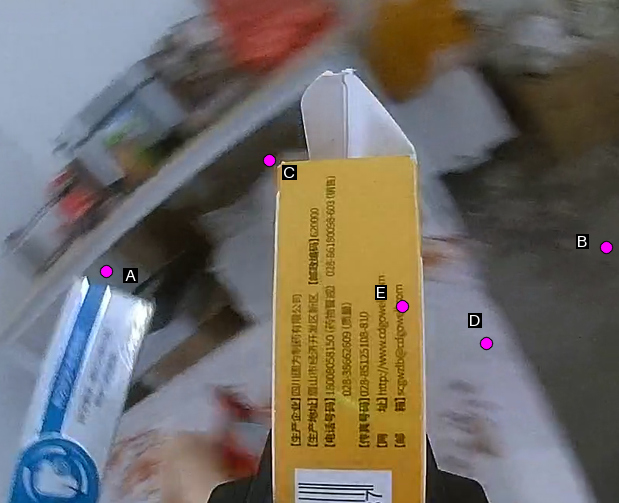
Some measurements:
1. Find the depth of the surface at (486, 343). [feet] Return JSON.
{"estimate_ft": 1.4}
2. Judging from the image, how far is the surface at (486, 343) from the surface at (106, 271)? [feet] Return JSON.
{"estimate_ft": 5.6}
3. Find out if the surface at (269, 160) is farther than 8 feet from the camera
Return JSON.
{"estimate": false}
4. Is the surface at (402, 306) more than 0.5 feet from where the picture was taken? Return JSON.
{"estimate": false}
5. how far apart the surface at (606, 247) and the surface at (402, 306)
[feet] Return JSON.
{"estimate_ft": 3.7}
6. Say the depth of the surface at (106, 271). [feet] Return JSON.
{"estimate_ft": 6.0}
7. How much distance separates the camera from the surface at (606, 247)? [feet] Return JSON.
{"estimate_ft": 3.2}
